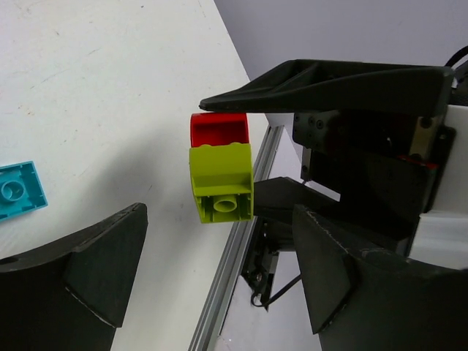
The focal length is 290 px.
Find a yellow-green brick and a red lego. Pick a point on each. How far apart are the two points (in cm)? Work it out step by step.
Yellow-green brick: at (221, 172), depth ~ 14.4 cm
Red lego: at (215, 129), depth ~ 16.2 cm
Offset in the image plane ~ 2.5 cm
Depth offset = 16.2 - 14.4 = 1.8 cm
Total distance = sqrt(offset in the image plane**2 + depth offset**2) = sqrt(2.5**2 + 1.8**2) = 3.1 cm
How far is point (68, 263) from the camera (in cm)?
7.8
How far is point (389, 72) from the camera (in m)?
0.134
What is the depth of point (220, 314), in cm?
37.8
